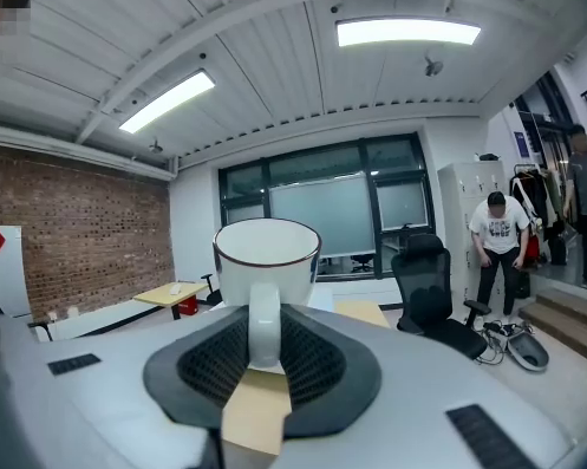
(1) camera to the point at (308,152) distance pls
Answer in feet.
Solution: 9.8
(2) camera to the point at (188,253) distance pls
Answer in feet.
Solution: 10.3
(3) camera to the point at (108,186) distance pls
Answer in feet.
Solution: 6.1
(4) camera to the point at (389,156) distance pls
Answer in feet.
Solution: 9.1
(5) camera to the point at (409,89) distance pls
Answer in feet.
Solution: 6.1
